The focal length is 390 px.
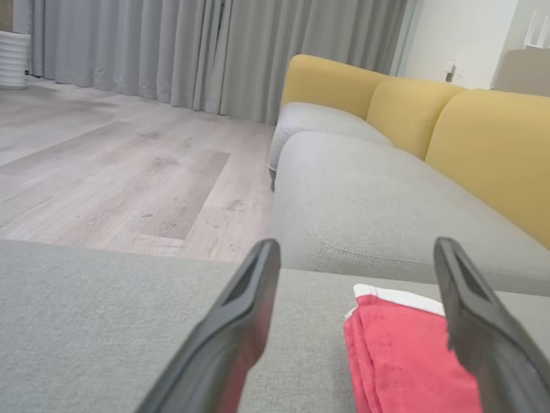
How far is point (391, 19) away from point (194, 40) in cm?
168.8

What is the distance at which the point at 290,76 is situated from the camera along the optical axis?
277.6 centimetres

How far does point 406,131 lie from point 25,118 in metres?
1.94

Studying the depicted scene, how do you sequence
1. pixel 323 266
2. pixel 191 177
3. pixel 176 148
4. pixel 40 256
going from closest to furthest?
pixel 40 256, pixel 323 266, pixel 191 177, pixel 176 148

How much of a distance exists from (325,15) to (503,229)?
10.112 feet

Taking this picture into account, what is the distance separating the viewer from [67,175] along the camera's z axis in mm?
1601

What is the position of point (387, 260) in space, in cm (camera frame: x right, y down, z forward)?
(17.7, 8.5, 59.4)

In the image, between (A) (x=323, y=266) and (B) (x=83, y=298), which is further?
(A) (x=323, y=266)

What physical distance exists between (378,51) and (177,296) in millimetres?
3560

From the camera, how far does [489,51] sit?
1.76 m

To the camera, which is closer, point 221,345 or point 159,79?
point 221,345

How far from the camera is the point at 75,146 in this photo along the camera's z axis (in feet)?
6.42

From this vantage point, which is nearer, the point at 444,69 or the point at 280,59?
the point at 444,69

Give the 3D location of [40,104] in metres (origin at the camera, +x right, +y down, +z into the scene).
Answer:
(-1.389, -0.611, 2.631)

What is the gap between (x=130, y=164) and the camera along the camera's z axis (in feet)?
6.11

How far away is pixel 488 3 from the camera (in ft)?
6.05

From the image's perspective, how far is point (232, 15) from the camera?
3359 mm

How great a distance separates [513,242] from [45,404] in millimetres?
765

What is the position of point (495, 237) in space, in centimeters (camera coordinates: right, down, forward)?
(43.5, 6.0, 70.5)

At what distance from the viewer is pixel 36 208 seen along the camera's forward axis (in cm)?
130.9

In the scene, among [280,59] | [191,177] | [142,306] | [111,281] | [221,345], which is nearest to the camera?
[221,345]

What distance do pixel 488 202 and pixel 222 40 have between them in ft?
9.57

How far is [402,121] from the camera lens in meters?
1.92
